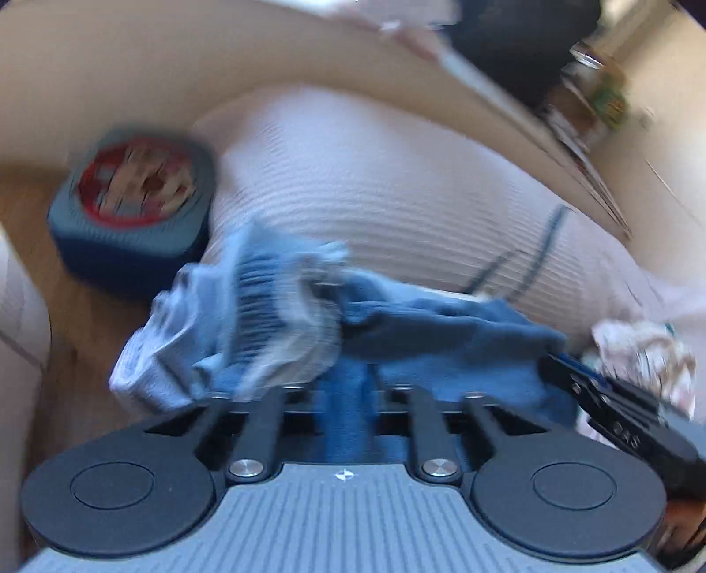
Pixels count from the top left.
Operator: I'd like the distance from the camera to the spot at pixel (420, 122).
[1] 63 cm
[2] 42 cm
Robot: 2
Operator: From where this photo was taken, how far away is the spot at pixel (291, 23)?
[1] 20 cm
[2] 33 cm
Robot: 2
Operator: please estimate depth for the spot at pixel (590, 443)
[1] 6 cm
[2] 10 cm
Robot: 1
